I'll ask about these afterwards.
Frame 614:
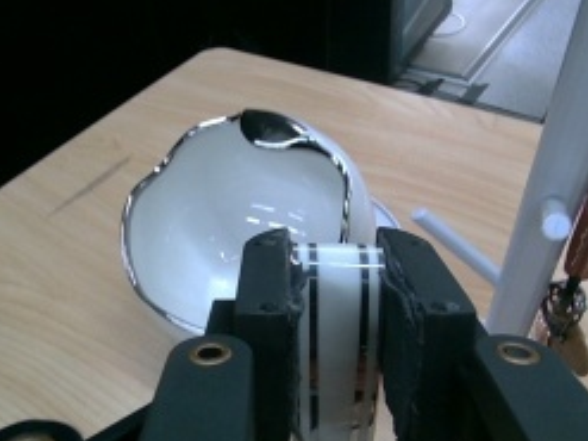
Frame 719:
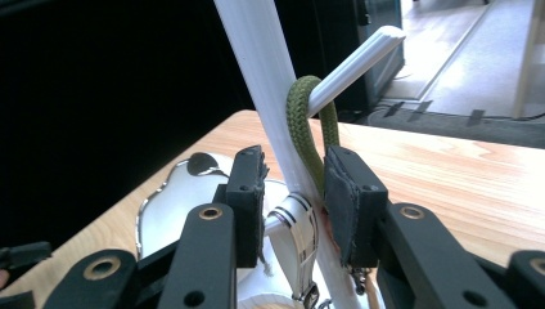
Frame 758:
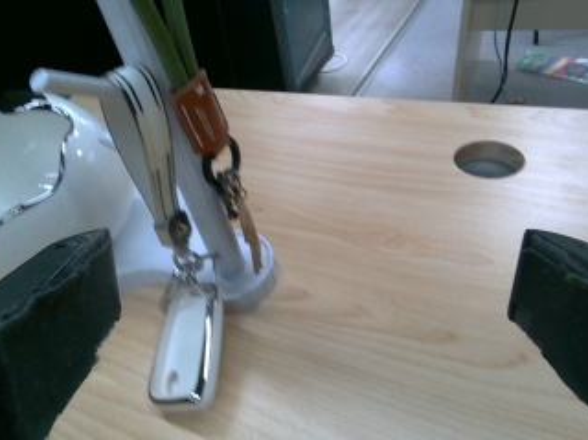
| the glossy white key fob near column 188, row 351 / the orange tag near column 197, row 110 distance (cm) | 11.8 |
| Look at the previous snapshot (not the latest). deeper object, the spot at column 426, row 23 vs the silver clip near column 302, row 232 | spot at column 426, row 23 |
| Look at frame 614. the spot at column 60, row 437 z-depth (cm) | 5.9 |
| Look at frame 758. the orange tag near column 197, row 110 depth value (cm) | 17.1 |
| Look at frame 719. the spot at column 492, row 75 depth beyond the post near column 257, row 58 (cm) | 136.7 |
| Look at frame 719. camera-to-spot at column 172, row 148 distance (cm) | 111.5 |
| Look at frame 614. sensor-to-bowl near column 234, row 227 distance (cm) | 31.9 |
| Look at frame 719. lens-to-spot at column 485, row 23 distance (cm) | 196.8 |
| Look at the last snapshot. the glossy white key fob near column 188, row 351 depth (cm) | 20.0 |
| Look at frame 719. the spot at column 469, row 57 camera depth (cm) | 167.6 |
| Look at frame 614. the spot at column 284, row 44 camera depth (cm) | 146.1 |
